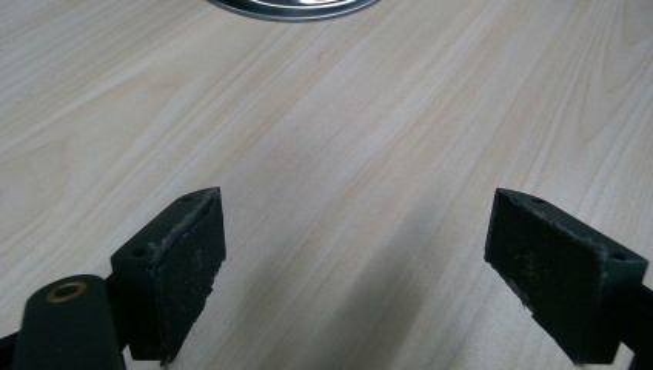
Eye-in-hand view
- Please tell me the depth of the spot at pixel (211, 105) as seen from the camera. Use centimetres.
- 15.4 cm
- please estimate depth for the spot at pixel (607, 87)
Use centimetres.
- 17.5 cm
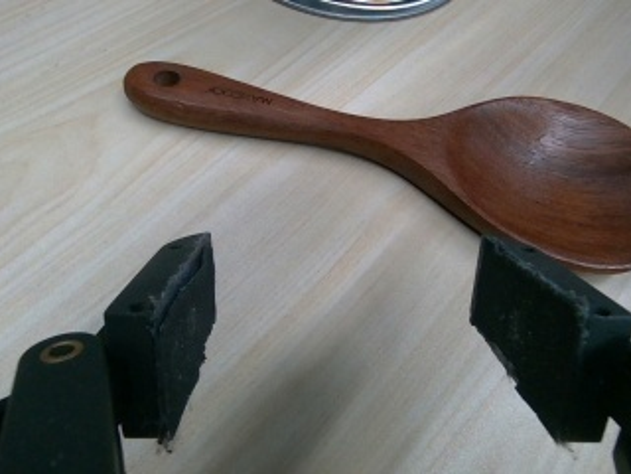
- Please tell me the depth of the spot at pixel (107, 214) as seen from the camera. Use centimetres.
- 14.9 cm
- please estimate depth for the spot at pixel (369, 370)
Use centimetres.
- 13.6 cm
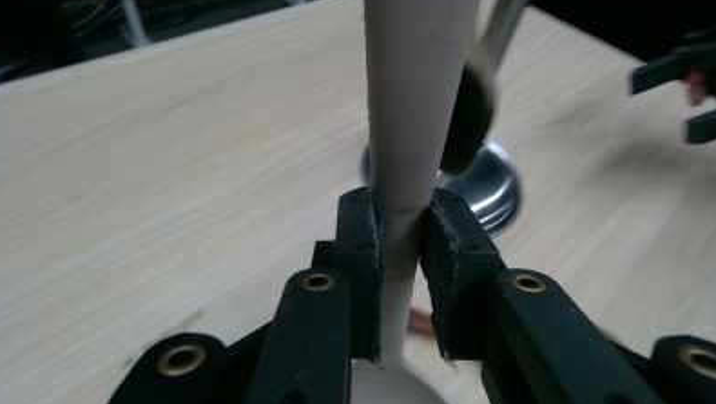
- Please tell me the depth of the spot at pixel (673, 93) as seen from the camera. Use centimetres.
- 50.4 cm
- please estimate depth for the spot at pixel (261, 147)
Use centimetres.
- 35.6 cm
